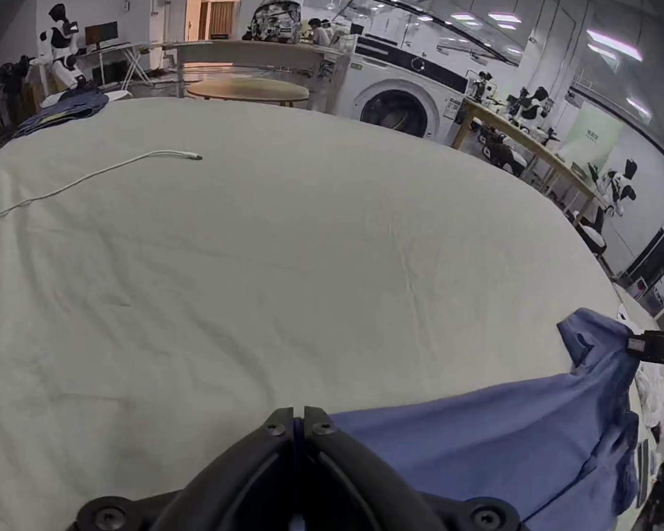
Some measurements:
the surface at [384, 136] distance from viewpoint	67.1 cm
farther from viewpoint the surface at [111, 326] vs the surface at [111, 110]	The surface at [111, 110]
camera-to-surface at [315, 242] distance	29.1 cm
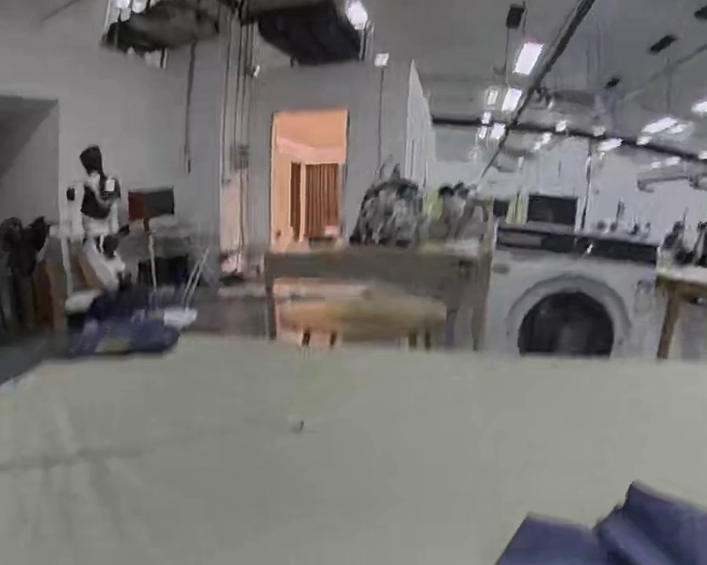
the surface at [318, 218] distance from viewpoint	687.4 cm
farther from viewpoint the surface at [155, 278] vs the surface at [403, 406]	The surface at [155, 278]
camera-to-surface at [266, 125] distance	655.6 cm
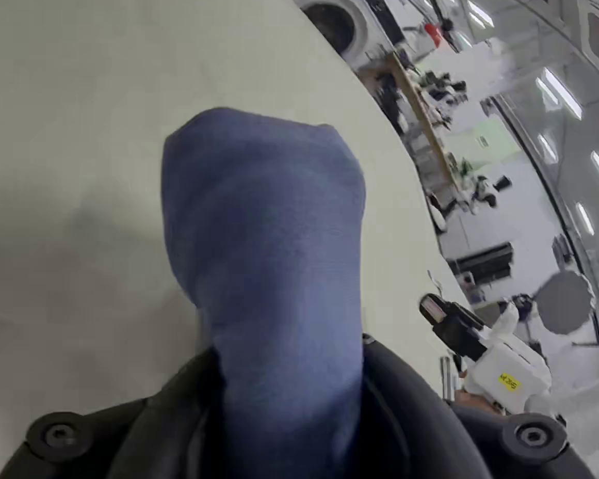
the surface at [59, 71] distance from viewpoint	13.2 cm
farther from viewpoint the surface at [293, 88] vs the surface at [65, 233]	The surface at [293, 88]
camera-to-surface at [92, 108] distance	15.6 cm
